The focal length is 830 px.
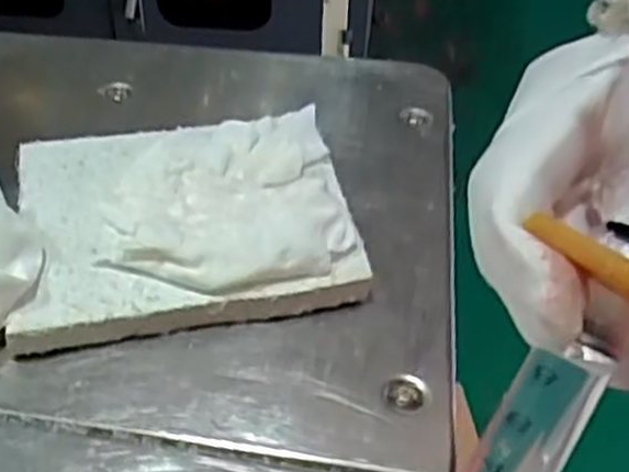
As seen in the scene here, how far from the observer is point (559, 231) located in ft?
0.568

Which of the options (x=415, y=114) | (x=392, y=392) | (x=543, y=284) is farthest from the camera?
(x=415, y=114)

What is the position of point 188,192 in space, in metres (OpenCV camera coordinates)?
(-0.062, -0.021, 0.394)

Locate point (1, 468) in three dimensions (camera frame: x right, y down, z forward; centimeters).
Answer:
(-12.0, 8.8, 30.9)

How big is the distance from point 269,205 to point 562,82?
18.7 cm

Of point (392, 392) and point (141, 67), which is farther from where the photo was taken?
point (141, 67)

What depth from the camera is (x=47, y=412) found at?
32.9 cm

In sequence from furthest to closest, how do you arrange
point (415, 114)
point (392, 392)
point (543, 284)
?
point (415, 114), point (392, 392), point (543, 284)

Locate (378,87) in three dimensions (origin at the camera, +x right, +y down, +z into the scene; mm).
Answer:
(38, -93, 518)

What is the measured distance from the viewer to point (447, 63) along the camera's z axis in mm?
2240

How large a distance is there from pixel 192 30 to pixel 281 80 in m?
1.246

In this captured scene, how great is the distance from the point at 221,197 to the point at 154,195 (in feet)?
0.106

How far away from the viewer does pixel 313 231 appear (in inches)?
14.55

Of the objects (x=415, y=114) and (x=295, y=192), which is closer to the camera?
(x=295, y=192)

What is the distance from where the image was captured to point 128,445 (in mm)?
322

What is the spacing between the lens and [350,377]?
0.352 meters

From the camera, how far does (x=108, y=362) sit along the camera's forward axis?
34.7cm

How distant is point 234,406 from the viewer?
1.104ft

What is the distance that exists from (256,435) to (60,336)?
9.2cm

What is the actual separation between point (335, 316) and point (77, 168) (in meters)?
0.155

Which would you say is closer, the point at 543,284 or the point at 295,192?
the point at 543,284

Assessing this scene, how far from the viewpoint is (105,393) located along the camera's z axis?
336mm

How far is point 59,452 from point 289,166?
0.562ft
